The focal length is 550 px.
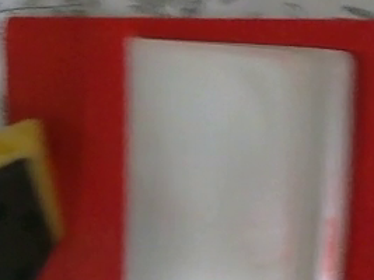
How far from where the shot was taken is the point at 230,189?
0.477 ft

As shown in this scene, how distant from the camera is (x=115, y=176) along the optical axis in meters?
0.178

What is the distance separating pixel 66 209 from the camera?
0.199m

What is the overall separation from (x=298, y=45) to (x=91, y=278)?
11.1 centimetres

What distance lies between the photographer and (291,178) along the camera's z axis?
0.132 m

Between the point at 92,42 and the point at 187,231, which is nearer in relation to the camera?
the point at 187,231

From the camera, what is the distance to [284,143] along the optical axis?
0.434 ft

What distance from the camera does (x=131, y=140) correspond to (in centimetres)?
17.1

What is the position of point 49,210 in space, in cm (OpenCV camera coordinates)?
(-4.3, 2.2, 17.8)

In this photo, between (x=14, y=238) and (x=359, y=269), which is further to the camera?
(x=14, y=238)

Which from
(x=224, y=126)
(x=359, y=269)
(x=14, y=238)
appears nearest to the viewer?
(x=359, y=269)

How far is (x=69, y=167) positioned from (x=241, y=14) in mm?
89

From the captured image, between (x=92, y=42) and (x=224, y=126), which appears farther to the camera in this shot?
(x=92, y=42)

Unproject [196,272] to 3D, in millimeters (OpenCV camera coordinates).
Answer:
(3, 37, 157)

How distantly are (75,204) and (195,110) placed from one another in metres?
0.067

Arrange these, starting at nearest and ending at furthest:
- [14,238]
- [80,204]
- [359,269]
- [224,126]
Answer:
[359,269]
[224,126]
[14,238]
[80,204]

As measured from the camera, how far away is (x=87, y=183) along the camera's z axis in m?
0.189

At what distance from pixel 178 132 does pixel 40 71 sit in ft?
0.242

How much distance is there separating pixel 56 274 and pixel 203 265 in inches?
3.00

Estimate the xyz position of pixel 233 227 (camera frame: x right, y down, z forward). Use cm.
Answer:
(1.2, 2.3, 14.6)

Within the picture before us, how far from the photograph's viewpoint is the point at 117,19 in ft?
0.568

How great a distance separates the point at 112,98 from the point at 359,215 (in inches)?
3.45

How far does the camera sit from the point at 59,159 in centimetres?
20.0
